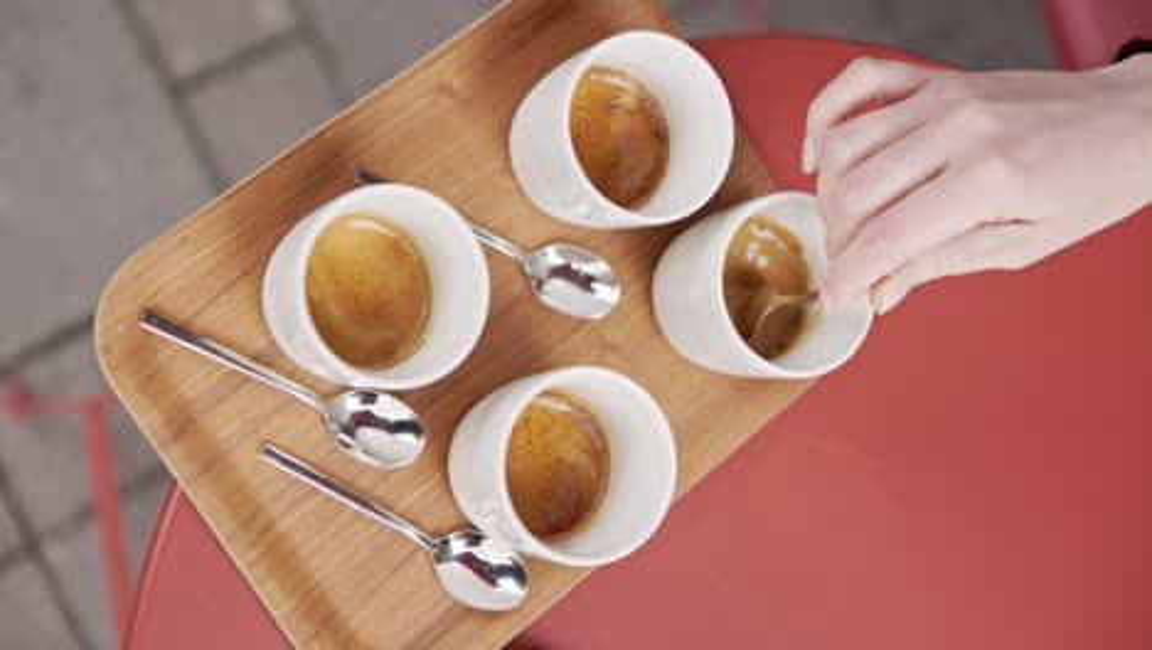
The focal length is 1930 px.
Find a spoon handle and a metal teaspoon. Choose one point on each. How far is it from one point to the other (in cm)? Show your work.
Spoon handle: at (227, 358), depth: about 67.1 cm
Metal teaspoon: at (340, 414), depth: about 67.7 cm
Gap in the image plane: about 4.3 cm
Depth gap = 67.7 - 67.1 = 0.6 cm
Distance = sqrt(gap in the image plane^2 + depth gap^2) = sqrt(4.3^2 + 0.6^2) = 4.3 cm
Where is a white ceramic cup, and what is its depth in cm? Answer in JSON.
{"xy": [624, 478], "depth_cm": 68.7}
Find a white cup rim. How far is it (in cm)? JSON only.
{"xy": [471, 262], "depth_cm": 66.0}
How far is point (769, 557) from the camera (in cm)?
76.3
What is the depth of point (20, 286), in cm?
97.9
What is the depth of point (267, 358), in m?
0.679
